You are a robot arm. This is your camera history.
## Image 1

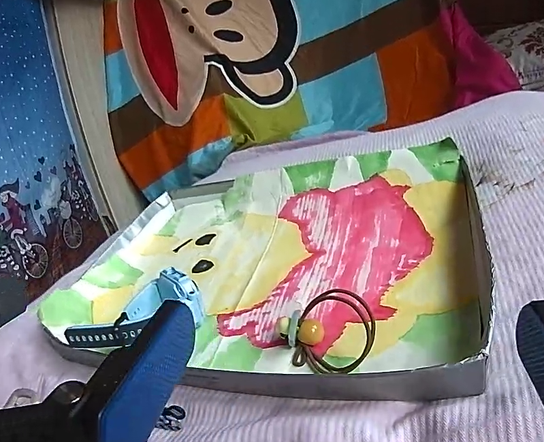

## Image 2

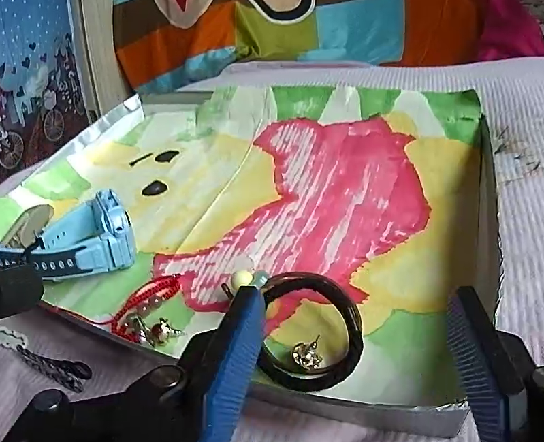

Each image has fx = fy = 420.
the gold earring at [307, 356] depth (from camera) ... 0.19 m
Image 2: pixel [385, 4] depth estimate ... 1.15 m
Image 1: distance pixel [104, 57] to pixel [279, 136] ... 0.74 m
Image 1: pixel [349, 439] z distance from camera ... 0.19 m
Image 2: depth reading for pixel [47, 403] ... 0.07 m
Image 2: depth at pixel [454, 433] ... 0.14 m
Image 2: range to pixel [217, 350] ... 0.09 m
